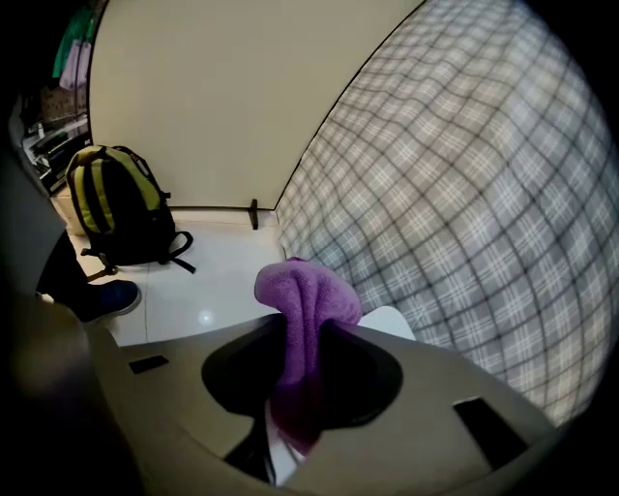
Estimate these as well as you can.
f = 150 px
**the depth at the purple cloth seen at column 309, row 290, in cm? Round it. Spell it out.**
Ten centimetres

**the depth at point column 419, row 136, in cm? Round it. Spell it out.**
Twenty-three centimetres

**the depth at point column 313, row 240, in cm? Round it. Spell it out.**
Forty-nine centimetres

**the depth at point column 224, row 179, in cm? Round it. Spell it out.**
Fifty-nine centimetres

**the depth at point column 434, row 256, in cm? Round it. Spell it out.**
Twenty-two centimetres

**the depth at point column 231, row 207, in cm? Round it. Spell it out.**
Seventy-six centimetres

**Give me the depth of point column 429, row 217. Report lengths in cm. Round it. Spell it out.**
Twenty-three centimetres

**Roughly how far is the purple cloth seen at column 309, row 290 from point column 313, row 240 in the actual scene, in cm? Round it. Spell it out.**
Forty centimetres

